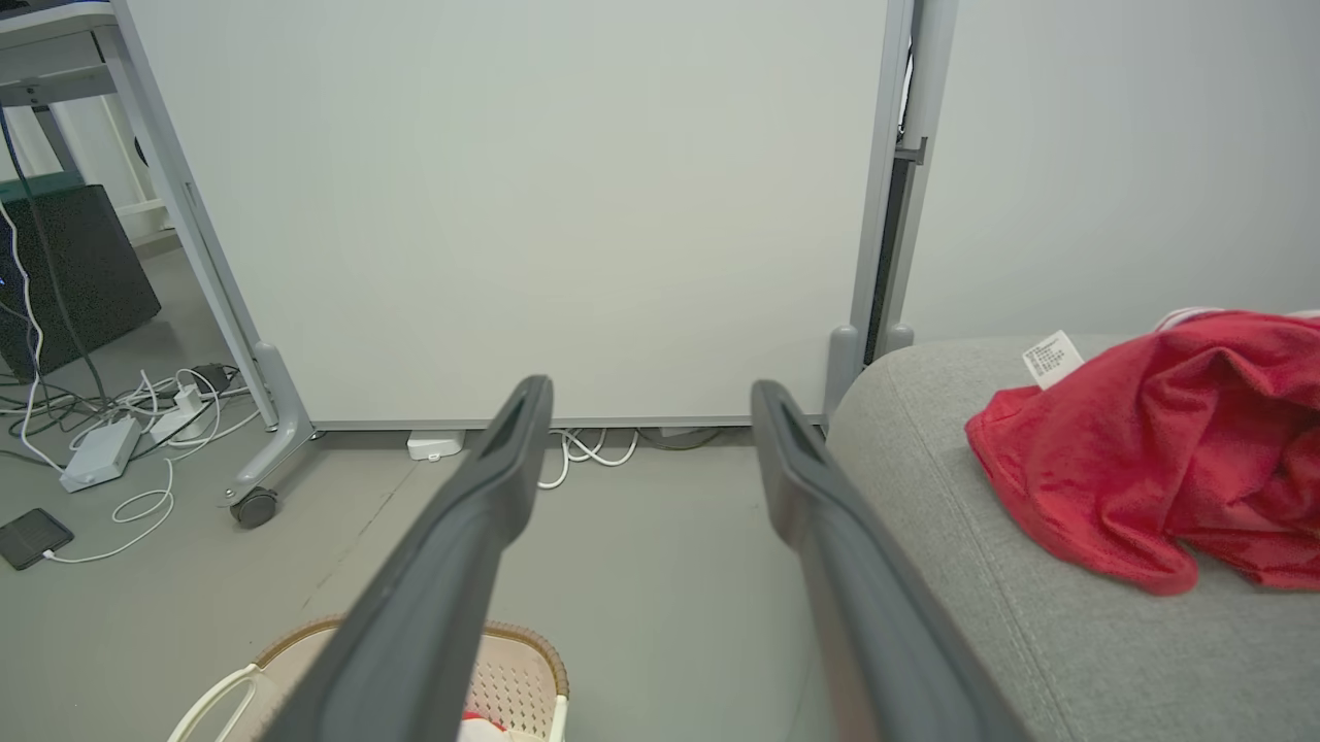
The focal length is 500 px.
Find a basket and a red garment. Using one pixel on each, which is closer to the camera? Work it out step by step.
Basket: at (520, 678), depth ≈ 46.0 cm
Red garment: at (1148, 457), depth ≈ 22.3 cm
Compare the depths: 22.3 < 46.0
Closer to the camera: red garment
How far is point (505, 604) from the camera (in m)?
0.647
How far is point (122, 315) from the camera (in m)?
1.649
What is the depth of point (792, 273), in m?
0.717
